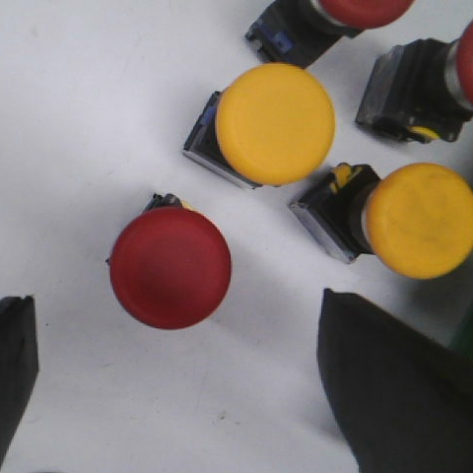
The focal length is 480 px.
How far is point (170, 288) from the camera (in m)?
0.149
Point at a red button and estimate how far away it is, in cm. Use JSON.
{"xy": [169, 261], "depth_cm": 14.9}
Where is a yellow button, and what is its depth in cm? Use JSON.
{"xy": [274, 112], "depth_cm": 15.0}
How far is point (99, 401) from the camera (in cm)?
22.3
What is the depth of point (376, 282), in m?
0.236
